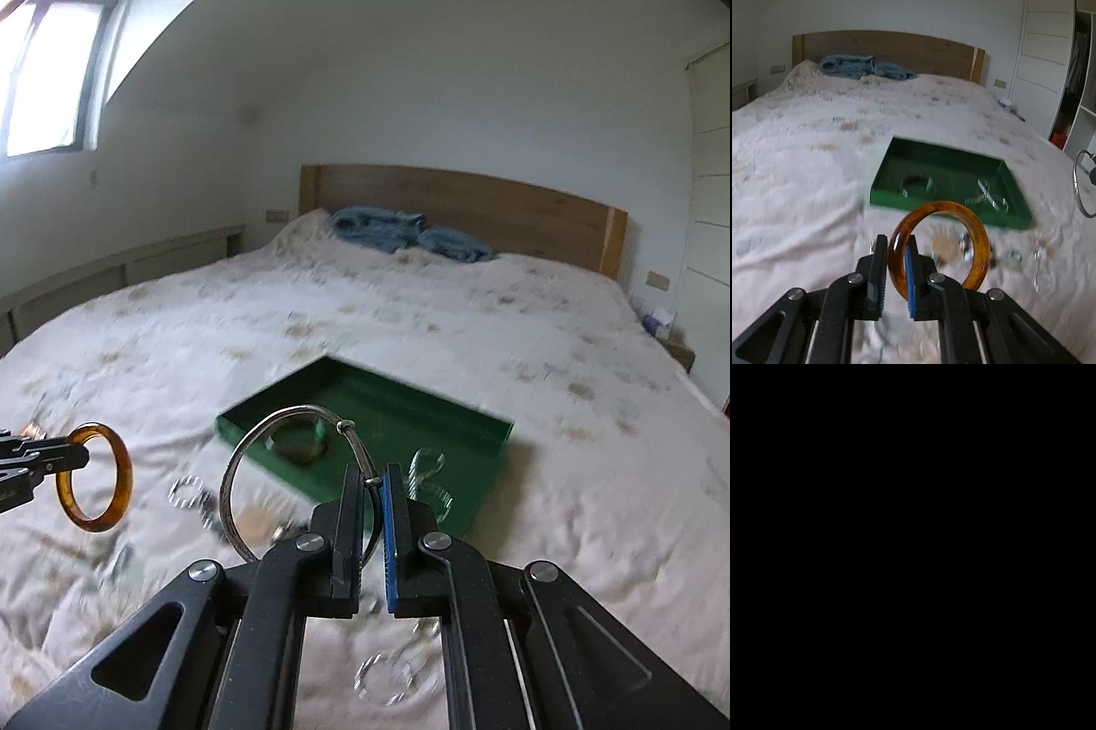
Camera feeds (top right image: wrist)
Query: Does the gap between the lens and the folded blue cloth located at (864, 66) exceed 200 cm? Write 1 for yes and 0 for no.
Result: 0
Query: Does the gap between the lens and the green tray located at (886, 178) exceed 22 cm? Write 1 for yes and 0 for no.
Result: 1
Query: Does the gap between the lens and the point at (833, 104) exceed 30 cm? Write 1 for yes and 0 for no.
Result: 1
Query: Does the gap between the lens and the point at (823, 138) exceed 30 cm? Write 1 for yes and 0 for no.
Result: 1
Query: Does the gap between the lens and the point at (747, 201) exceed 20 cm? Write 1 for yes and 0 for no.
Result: 1
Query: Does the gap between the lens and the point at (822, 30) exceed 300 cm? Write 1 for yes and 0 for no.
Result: 0
